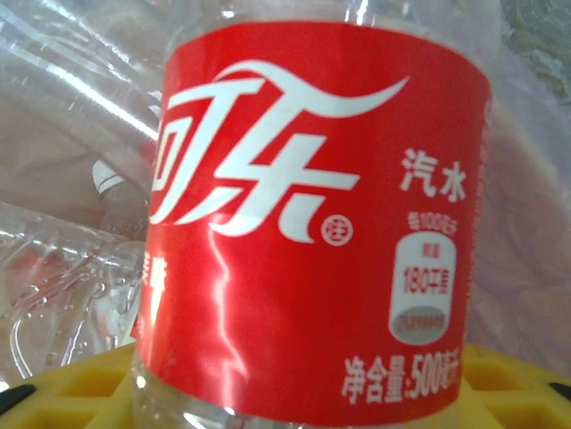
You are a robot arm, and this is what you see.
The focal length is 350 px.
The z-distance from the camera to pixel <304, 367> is 47 millimeters.
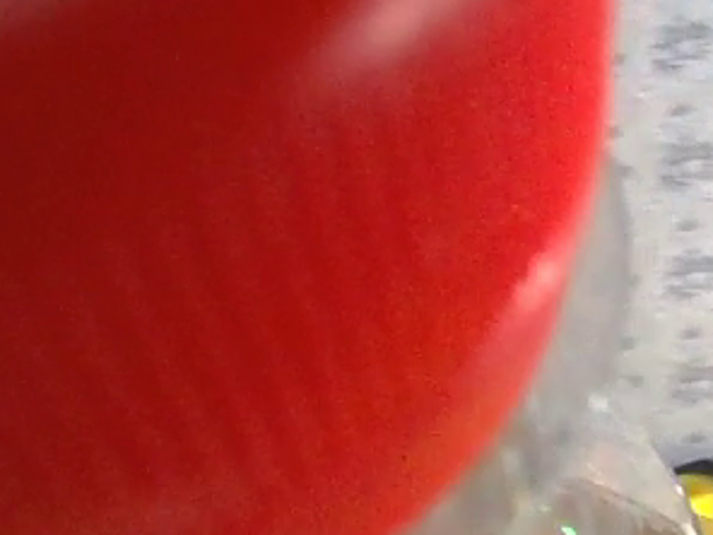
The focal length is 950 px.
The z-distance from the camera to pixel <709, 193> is 701 millimeters.
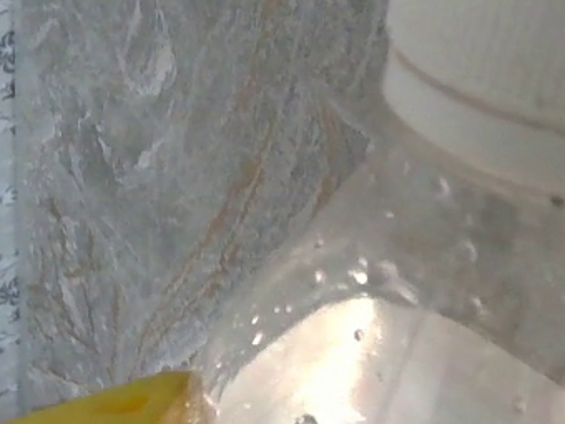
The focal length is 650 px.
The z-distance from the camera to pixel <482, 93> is 77 millimeters.
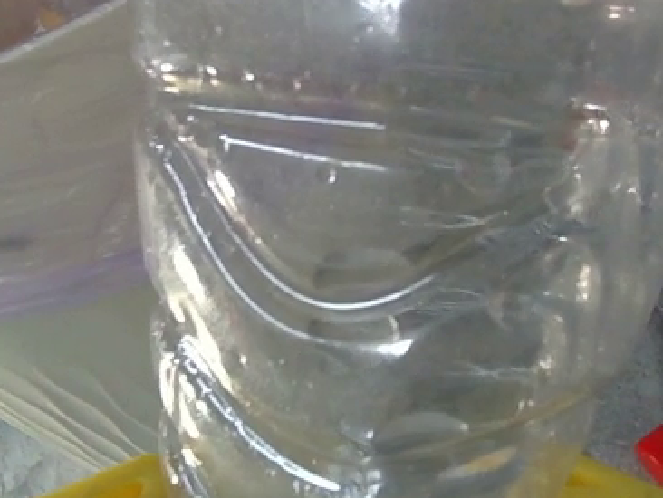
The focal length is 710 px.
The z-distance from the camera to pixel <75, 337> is 202 millimeters.
